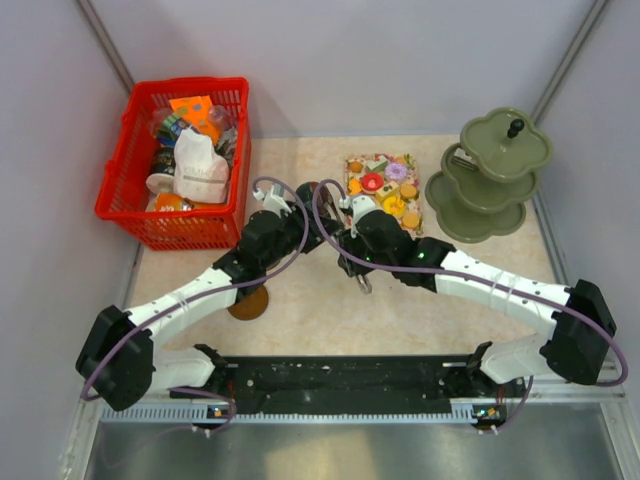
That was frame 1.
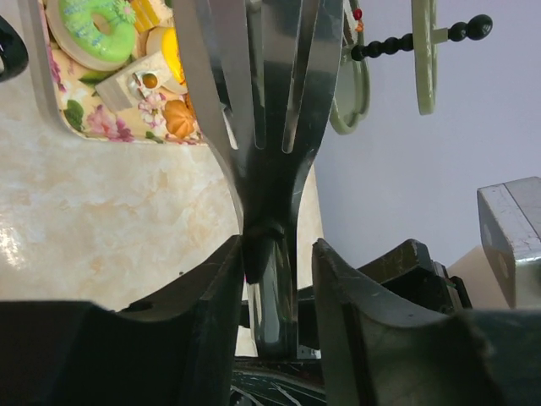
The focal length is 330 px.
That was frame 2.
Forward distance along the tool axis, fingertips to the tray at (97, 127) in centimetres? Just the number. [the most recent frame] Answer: 15.9
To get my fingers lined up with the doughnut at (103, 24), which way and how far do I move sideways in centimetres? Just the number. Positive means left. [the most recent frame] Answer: +14.8
